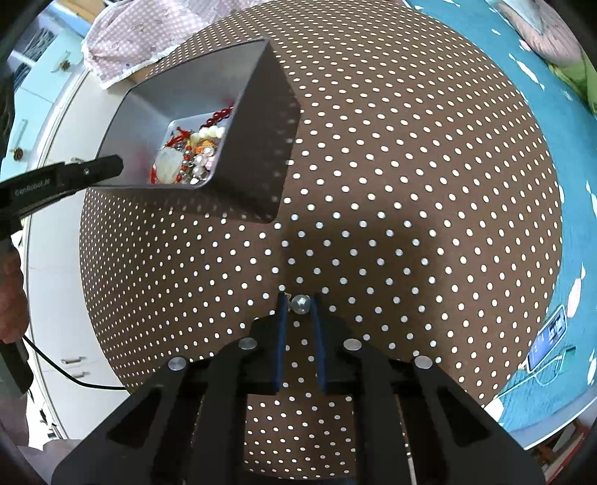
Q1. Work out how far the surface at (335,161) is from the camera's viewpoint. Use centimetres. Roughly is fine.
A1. About 14 centimetres

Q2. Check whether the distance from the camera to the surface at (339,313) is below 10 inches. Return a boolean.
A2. True

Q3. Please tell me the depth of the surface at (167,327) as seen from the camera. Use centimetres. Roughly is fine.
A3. About 16 centimetres

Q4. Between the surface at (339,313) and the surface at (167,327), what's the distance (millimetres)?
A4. About 137 millimetres

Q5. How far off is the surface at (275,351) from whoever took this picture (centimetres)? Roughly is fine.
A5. About 7 centimetres

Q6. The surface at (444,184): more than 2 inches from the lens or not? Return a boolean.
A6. True

